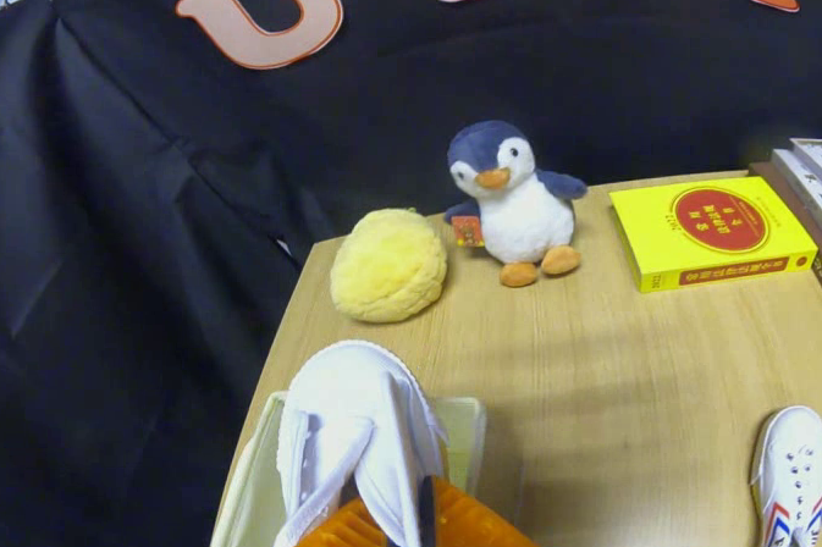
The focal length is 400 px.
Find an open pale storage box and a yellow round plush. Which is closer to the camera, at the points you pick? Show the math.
Open pale storage box: pixel (244, 498), depth ≈ 26.6 cm
Yellow round plush: pixel (389, 264), depth ≈ 46.1 cm
Comparison: 26.6 < 46.1
Closer: open pale storage box
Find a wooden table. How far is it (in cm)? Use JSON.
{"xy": [629, 398], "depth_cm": 34.8}
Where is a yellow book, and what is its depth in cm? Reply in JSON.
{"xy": [711, 232], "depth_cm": 37.7}
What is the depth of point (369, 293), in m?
0.472
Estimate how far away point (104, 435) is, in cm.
59.1
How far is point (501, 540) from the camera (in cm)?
9.4
